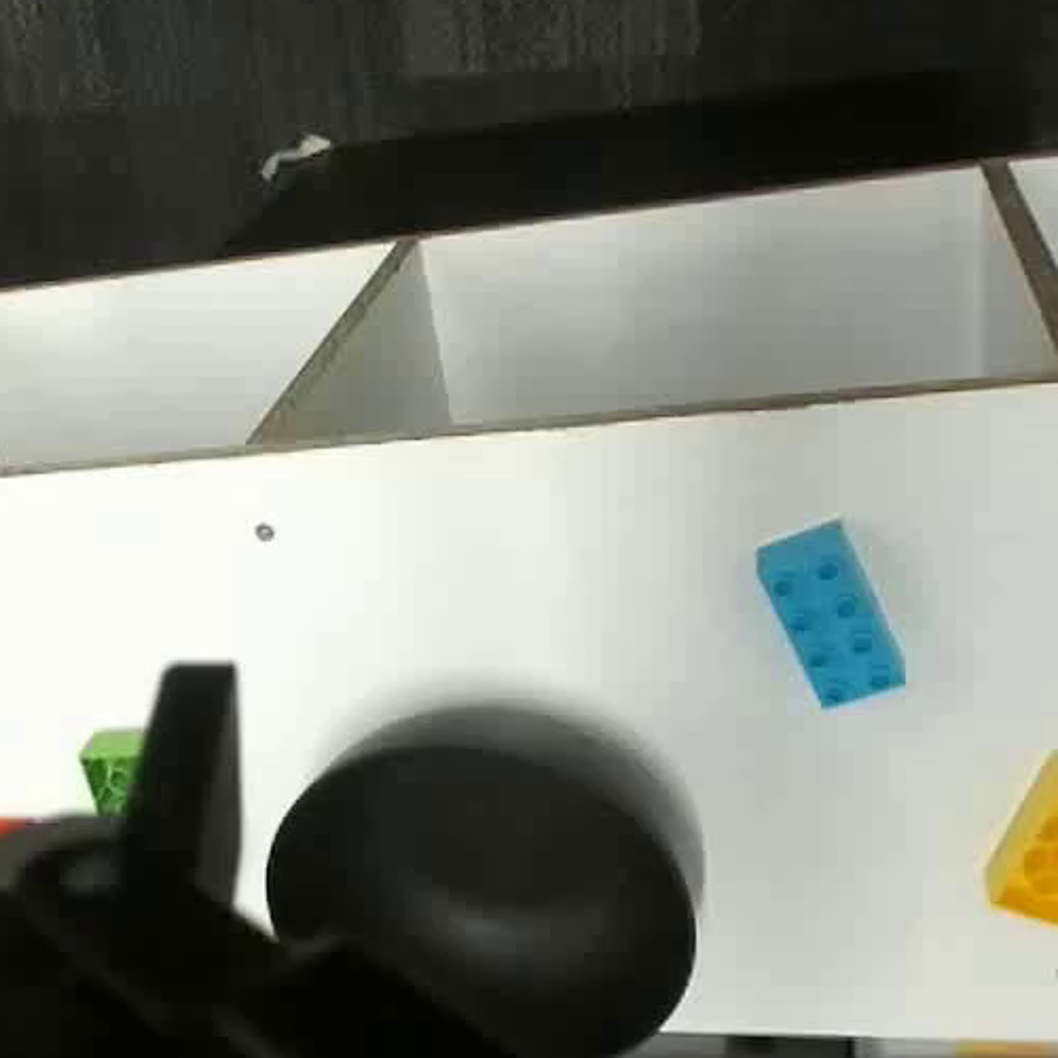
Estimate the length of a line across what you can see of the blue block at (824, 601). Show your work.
True size: about 6.6 cm
Edge pixels: (794, 536), (867, 696)
Apparent size = sqrt((867 - 794)^2 + (696 - 536)^2) = 176 px
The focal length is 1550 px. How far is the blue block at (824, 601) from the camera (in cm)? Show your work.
Depth = focal length * true size / apparent size = 1550 * 6.6 / 176 = 58.1 cm
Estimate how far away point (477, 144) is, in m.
1.278
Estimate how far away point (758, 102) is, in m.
1.204
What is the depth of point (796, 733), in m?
0.609
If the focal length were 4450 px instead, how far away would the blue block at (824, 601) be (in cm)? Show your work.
Depth = focal length * true size / apparent size = 4450 * 6.6 / 176 = 166.9 cm
